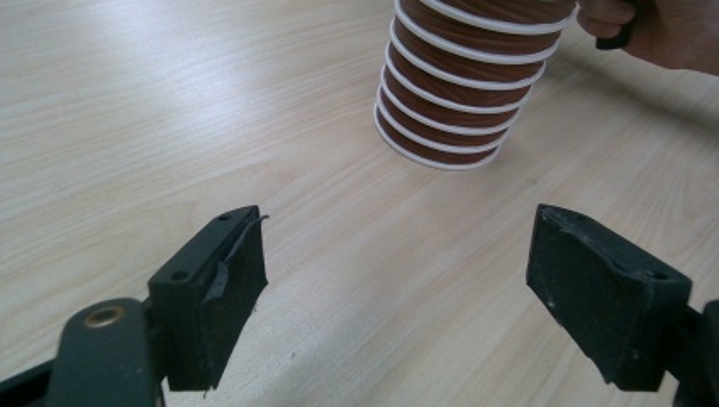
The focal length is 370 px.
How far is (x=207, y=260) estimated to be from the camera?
72 millimetres

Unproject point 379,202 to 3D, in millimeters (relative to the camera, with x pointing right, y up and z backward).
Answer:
(11, 1, -203)

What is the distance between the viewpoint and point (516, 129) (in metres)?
0.262

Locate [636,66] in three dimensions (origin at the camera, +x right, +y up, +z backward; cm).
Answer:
(26.8, 13.2, -35.2)

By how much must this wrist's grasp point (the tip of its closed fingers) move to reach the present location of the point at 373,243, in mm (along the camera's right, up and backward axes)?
(-2, -12, -73)

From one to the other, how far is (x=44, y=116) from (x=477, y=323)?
0.261m

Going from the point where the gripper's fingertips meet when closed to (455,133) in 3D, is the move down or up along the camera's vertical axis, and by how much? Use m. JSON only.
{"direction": "up", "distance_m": 0.047}

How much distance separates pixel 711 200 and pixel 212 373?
1.031ft

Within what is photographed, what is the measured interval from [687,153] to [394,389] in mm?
286

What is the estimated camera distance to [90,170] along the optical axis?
0.628 ft

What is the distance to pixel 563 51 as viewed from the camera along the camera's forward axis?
1.151 ft

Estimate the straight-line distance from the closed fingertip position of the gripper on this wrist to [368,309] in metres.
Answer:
0.065

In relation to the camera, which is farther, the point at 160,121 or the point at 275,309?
the point at 160,121

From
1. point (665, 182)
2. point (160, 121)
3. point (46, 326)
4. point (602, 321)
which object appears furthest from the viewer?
point (665, 182)

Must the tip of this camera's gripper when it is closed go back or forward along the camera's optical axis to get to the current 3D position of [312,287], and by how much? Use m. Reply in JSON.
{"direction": "forward", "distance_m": 0.054}

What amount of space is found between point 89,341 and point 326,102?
217 mm

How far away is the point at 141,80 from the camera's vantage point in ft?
0.795

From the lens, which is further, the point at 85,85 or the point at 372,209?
the point at 85,85

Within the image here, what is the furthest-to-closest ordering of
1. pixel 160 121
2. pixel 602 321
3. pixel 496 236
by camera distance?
1. pixel 160 121
2. pixel 496 236
3. pixel 602 321

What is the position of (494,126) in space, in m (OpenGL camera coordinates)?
(0.075, 0.043, -0.204)

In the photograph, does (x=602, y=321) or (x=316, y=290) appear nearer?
(x=602, y=321)

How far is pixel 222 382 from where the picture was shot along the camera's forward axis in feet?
0.454

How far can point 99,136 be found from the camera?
0.677 ft

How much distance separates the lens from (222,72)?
0.851 ft

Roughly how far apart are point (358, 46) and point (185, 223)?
20.8cm

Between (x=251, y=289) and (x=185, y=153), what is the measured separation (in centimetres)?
14.4

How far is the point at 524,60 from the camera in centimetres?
17.1
